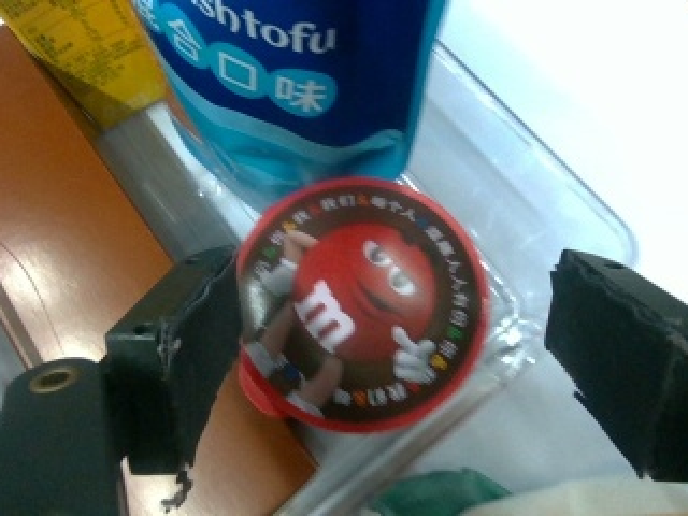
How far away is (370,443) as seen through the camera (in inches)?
7.05

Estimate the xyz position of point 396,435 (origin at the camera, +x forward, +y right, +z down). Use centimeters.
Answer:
(17.9, 2.0, 6.8)

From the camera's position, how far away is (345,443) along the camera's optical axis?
0.18 meters

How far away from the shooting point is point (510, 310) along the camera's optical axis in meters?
0.20

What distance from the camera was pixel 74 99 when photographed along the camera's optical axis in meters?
0.19

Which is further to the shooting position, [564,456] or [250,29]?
[564,456]

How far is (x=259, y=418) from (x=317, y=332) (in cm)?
3.6

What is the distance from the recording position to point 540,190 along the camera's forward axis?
0.21 meters

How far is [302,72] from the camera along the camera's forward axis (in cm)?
9.9

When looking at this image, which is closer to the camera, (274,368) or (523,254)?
(274,368)

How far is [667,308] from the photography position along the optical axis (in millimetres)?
71

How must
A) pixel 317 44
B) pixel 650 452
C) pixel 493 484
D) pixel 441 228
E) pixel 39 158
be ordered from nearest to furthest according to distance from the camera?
pixel 650 452
pixel 317 44
pixel 441 228
pixel 39 158
pixel 493 484

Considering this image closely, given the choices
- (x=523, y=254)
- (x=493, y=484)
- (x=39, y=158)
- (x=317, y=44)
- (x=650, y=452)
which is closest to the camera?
(x=650, y=452)

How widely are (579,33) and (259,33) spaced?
0.22 m

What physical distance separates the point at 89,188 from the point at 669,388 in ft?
0.50

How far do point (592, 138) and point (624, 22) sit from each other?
77mm

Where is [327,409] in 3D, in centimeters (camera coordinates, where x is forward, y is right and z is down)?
(10.1, -0.3, 3.3)

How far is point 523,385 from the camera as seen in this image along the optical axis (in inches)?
7.35

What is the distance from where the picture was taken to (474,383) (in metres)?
0.19

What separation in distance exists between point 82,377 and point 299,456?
0.07 metres

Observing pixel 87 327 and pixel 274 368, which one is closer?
pixel 274 368

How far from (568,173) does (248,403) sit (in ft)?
0.58

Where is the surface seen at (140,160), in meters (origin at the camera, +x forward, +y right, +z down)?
(0.215, -0.093, -0.045)
